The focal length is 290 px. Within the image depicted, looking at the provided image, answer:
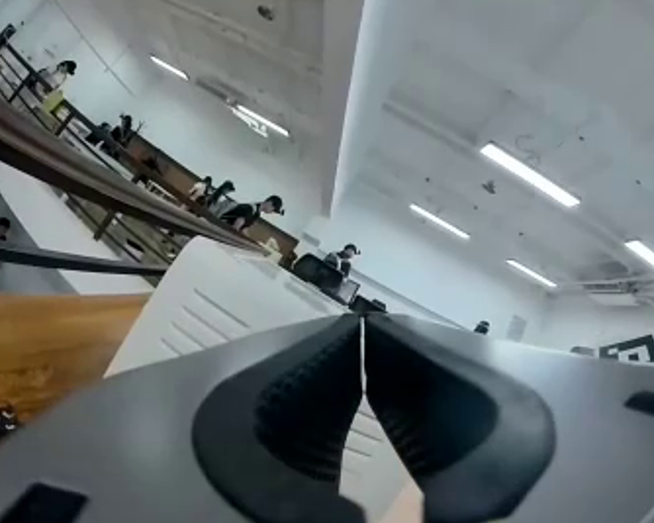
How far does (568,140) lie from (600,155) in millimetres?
462

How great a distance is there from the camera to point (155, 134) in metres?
5.413

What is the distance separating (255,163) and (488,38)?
15.313 ft

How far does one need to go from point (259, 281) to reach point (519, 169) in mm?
3046

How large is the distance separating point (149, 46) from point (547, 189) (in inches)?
307.74

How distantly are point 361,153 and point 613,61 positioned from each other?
146.45 inches

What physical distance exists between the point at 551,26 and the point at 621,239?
3855mm

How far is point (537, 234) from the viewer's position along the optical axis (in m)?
4.895

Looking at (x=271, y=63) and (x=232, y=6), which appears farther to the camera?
(x=271, y=63)

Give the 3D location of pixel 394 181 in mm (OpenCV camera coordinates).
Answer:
(1317, -1538, 5521)

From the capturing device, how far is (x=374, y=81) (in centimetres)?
225.9

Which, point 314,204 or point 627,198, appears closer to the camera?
point 627,198

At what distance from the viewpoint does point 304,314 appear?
0.236m

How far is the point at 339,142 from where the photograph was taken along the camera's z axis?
99.15 inches

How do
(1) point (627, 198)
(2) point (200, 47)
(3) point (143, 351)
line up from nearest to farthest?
(3) point (143, 351)
(1) point (627, 198)
(2) point (200, 47)

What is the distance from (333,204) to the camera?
5.118m

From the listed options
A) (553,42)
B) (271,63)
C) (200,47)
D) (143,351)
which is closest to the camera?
(143,351)

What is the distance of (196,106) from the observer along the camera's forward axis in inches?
212.56

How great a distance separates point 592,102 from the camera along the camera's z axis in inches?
79.00

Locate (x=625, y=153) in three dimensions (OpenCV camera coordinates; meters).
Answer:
(3.434, -0.995, 2.267)

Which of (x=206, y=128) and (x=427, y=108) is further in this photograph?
(x=206, y=128)

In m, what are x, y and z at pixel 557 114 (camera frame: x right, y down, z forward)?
(2.560, -1.485, 2.410)

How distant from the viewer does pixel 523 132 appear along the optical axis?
294.5 centimetres
